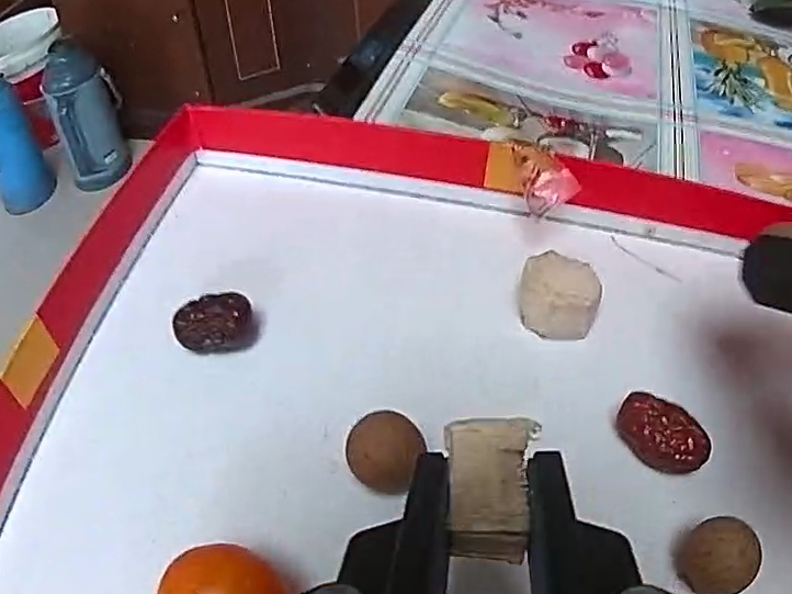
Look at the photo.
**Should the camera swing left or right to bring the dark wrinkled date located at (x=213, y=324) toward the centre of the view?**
Left

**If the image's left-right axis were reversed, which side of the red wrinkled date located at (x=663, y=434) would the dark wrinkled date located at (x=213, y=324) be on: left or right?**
Right

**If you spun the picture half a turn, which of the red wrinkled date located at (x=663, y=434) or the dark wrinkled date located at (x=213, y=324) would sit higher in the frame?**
The red wrinkled date

